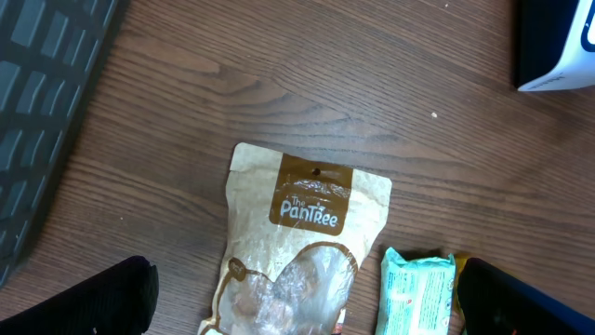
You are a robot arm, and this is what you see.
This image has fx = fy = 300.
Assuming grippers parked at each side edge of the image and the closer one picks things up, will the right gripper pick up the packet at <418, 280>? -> Yes.
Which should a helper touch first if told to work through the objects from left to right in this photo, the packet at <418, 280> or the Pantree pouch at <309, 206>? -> The Pantree pouch.
